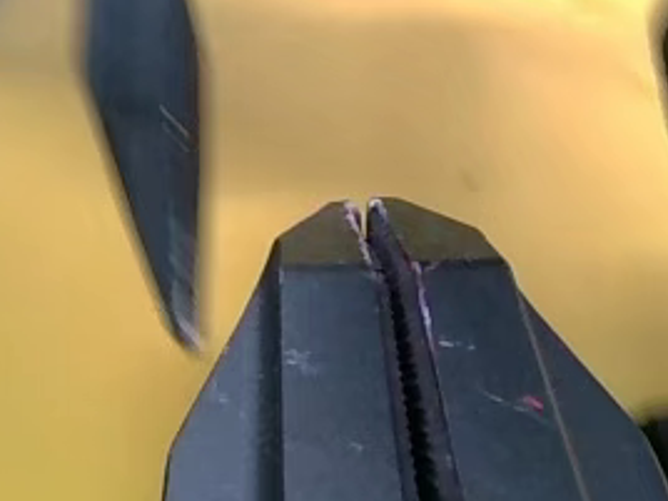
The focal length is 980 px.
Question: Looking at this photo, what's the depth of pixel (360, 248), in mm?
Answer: 83 millimetres

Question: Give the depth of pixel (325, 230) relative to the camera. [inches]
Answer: 3.4 inches

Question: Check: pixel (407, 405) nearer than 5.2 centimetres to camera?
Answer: No

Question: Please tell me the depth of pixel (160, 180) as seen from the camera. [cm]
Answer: 12.8 centimetres

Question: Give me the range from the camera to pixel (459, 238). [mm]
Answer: 85 millimetres

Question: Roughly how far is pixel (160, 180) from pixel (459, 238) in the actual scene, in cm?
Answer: 5.5 centimetres

